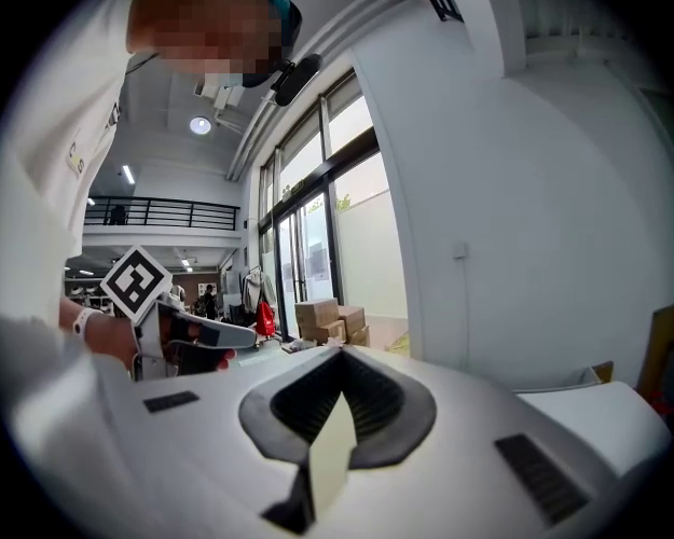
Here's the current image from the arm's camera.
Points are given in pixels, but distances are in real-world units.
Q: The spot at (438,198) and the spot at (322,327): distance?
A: around 1.135 m
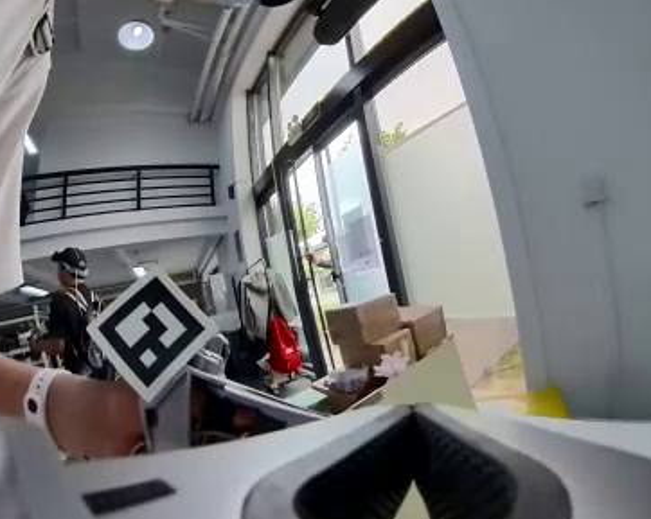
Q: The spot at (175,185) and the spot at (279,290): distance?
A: around 3.336 m
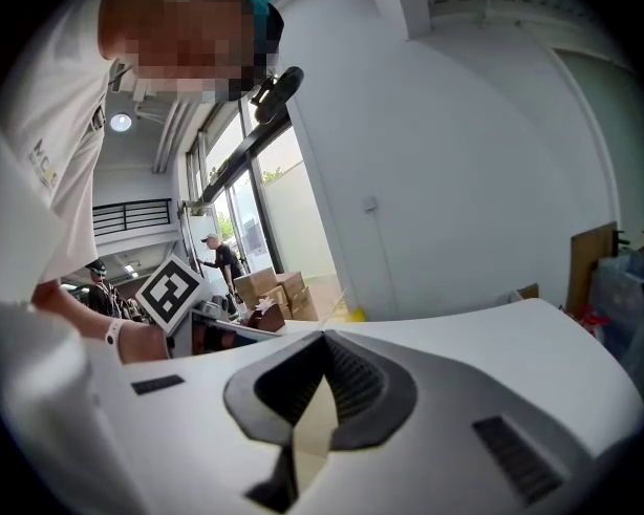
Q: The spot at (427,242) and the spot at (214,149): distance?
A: around 3.883 m
